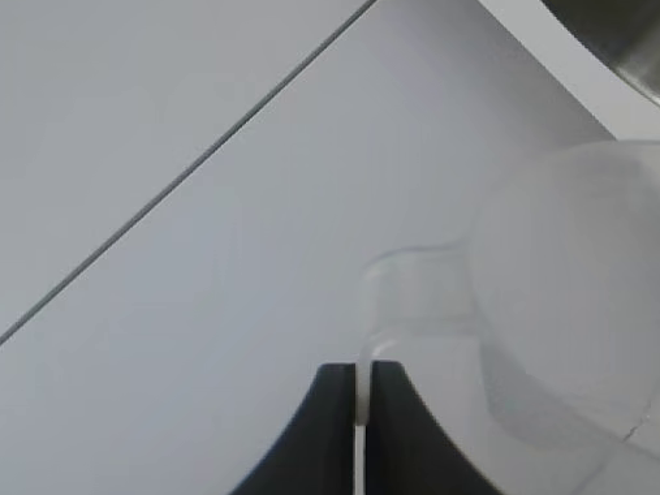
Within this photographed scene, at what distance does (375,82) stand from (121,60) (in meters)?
0.21

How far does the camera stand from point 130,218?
1.725ft

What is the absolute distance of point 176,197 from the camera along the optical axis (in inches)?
20.93

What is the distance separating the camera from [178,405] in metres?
0.50

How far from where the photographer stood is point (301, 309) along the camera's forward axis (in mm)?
516

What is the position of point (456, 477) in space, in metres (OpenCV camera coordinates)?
(0.015, 0.028, 0.081)

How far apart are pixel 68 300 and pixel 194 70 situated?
20.8cm

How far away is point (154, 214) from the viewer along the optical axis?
527 mm

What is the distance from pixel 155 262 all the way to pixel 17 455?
161mm

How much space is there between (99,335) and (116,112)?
17.7 centimetres

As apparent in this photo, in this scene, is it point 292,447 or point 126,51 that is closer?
point 292,447

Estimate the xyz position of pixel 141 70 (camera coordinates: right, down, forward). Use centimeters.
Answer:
(-15.3, -14.4, 56.1)

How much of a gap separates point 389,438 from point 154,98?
0.51 meters

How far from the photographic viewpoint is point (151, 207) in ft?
1.74

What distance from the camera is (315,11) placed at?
22.97 inches

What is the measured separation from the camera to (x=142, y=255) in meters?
0.52

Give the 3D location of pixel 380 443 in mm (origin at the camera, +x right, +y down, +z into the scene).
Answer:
(7, 27, 93)

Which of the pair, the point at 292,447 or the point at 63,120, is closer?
the point at 292,447

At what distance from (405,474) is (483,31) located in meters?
0.55

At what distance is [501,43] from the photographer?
0.55 m
